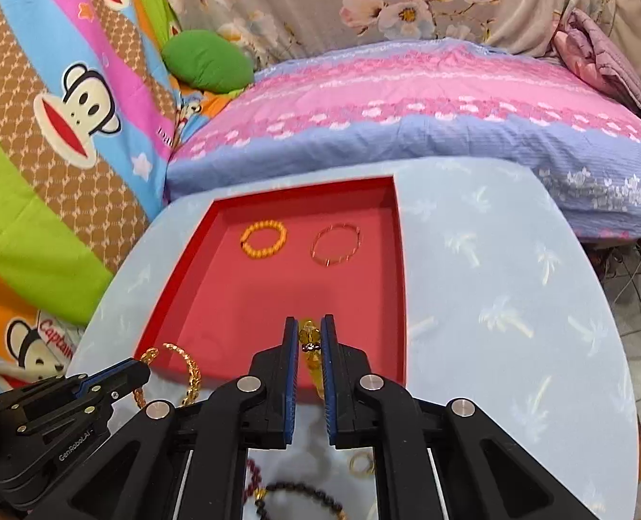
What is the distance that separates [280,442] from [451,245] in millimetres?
283

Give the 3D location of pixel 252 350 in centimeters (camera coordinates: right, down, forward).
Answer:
(-6.4, 8.7, 26.8)

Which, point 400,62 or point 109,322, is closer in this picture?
point 109,322

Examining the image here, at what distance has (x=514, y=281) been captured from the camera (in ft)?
0.801

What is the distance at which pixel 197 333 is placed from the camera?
0.296m

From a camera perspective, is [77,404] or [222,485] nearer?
[222,485]

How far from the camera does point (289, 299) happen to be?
30.0cm

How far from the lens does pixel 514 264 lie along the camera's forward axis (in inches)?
10.10

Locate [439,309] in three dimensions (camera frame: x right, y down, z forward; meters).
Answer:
(0.108, 0.045, 0.251)

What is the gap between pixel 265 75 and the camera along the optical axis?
0.975m

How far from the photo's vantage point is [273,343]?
0.269 m

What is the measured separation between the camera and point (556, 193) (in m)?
0.394

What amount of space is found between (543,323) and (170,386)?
0.367 metres

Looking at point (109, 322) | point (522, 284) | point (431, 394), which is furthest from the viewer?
point (109, 322)

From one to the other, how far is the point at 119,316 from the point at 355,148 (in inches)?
17.79

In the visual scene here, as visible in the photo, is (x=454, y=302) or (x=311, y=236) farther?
(x=311, y=236)

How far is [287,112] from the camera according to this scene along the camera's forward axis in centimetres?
60.9

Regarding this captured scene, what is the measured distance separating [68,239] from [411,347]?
1.659ft

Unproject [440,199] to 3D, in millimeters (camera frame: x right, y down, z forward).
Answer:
(152, -76, 348)

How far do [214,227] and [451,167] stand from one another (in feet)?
1.141

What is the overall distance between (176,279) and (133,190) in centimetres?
29.5

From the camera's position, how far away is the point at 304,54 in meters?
1.005

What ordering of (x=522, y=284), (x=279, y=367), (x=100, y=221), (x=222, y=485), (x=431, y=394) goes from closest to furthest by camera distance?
1. (x=222, y=485)
2. (x=279, y=367)
3. (x=431, y=394)
4. (x=522, y=284)
5. (x=100, y=221)
